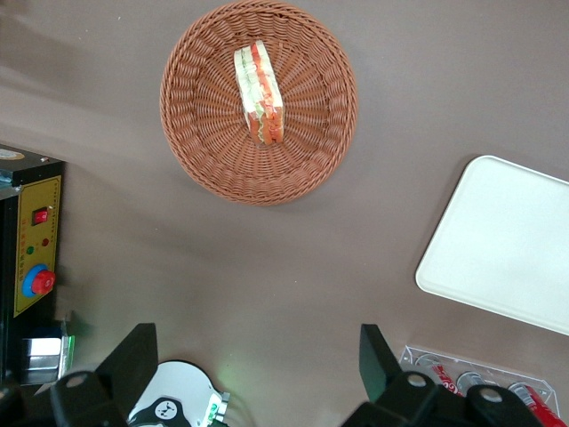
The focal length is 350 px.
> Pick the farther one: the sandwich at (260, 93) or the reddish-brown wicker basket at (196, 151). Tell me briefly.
Looks like the reddish-brown wicker basket.
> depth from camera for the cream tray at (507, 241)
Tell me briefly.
Close to 0.617m.
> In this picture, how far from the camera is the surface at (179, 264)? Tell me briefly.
0.649m, roughly.
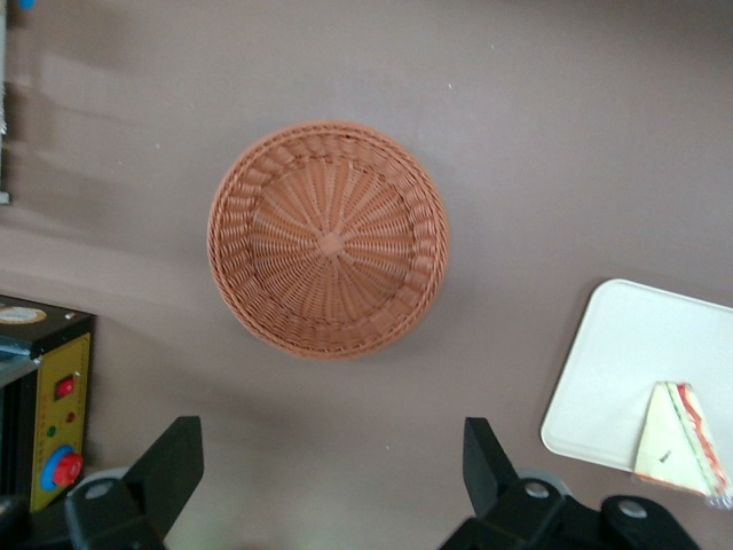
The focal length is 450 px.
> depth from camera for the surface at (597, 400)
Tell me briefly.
Close to 0.629m.
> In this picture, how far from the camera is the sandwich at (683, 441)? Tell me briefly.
0.573m, roughly.
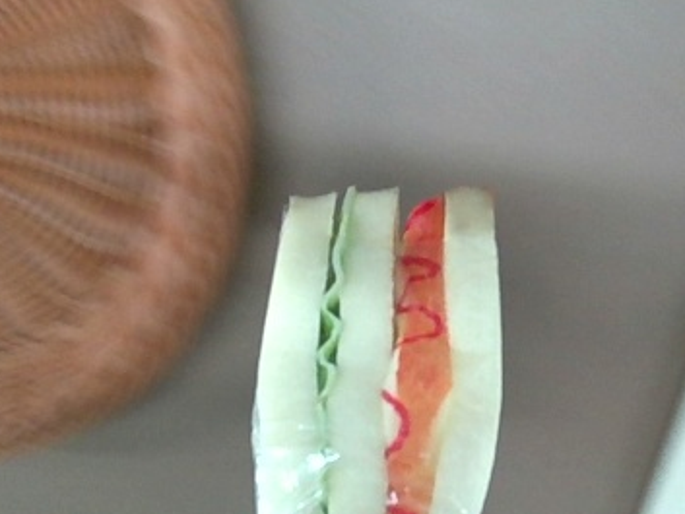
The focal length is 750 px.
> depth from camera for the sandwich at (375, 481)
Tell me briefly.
Close to 0.132m.
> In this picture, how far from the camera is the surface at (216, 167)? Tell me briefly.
0.279m, roughly.
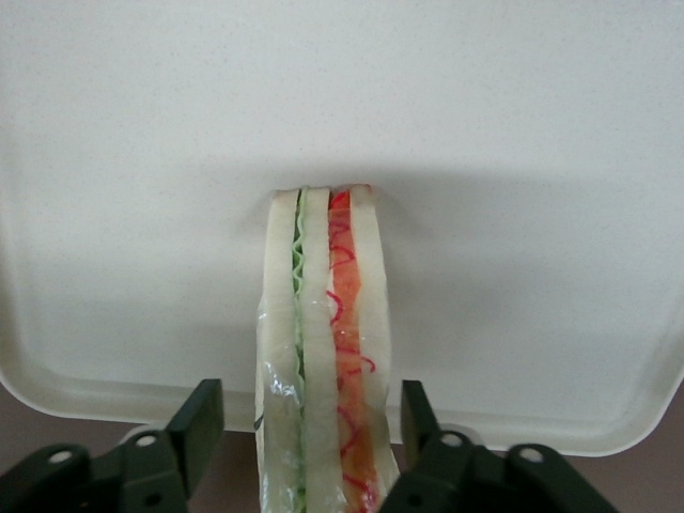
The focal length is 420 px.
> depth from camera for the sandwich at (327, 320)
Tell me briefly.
Close to 0.165m.
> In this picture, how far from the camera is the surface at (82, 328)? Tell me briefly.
0.222m, roughly.
